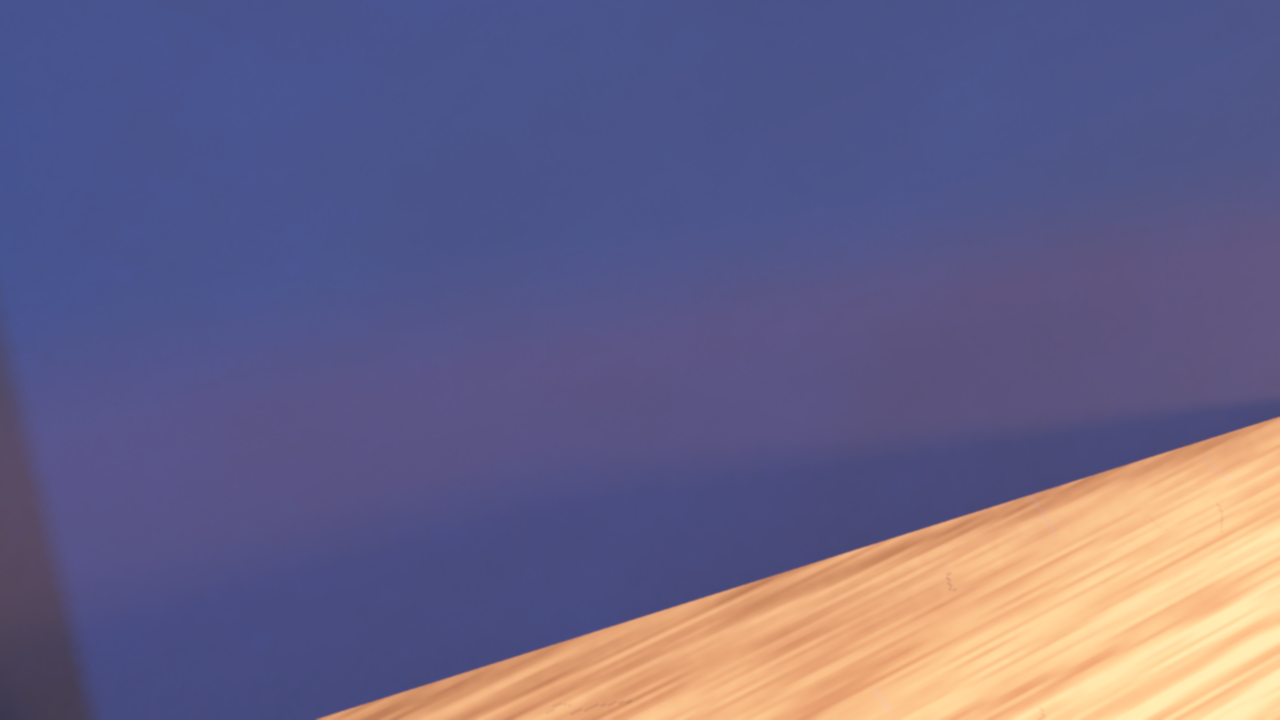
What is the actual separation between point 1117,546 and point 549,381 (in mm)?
149

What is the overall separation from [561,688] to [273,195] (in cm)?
14.2

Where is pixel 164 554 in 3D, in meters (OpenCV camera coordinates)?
(-0.085, 0.035, 0.383)

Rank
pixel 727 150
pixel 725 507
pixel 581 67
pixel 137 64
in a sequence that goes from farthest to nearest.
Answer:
pixel 725 507 → pixel 727 150 → pixel 581 67 → pixel 137 64

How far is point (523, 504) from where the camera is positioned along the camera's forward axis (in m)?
0.414

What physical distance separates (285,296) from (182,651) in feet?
0.278

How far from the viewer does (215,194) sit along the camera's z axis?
335 mm

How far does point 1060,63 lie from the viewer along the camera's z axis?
15.50 inches

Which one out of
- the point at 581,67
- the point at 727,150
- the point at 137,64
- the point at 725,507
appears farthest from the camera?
the point at 725,507

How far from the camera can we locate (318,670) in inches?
16.60

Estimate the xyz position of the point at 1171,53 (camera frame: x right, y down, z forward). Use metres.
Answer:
(0.100, -0.058, 0.404)

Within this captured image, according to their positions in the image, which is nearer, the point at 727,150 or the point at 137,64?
the point at 137,64

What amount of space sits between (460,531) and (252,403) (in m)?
0.060

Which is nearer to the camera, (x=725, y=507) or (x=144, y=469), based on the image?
(x=144, y=469)

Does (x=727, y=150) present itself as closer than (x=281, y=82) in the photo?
No

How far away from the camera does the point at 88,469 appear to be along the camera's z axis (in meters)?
0.362

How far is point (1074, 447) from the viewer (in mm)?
477

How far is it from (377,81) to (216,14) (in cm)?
3.0

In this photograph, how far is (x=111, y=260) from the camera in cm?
33.6

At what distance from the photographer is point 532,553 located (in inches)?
16.72

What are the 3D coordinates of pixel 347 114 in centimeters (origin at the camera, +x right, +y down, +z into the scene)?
(-4.6, -3.8, 33.6)

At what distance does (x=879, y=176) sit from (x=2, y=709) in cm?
18.8

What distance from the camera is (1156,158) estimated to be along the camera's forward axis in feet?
1.387
